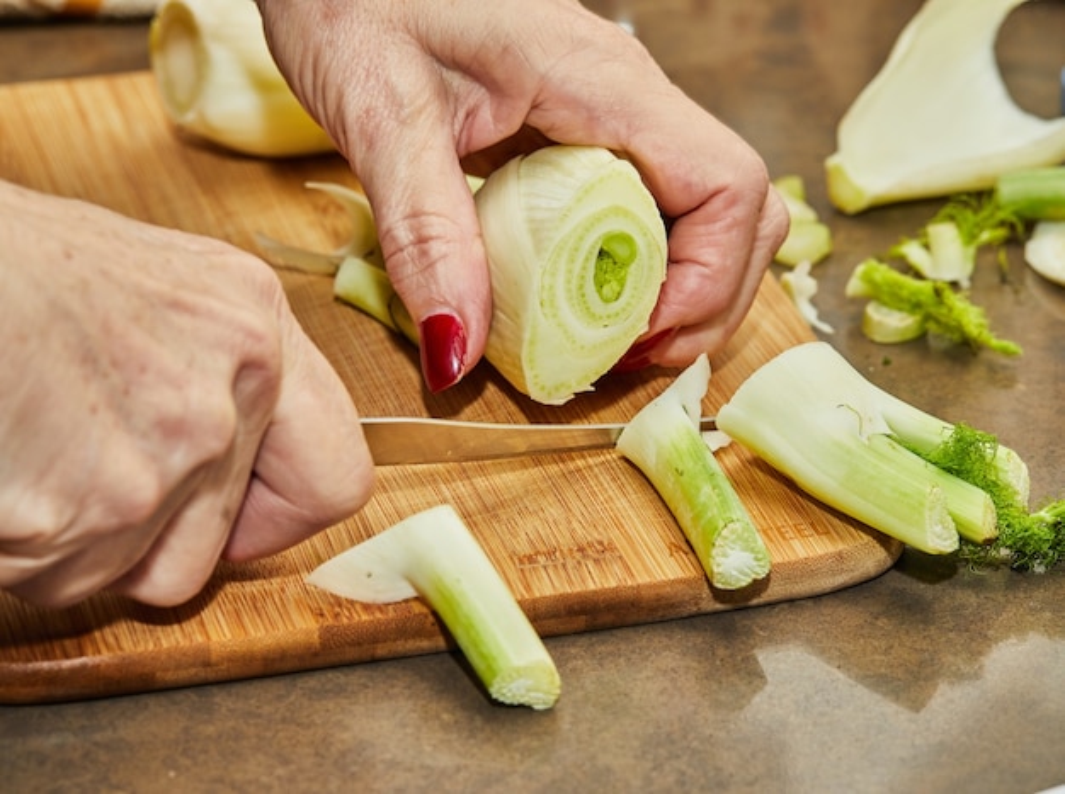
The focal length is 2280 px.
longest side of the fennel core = 0.8 in
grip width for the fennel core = 0.4 in
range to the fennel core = 25.8 in
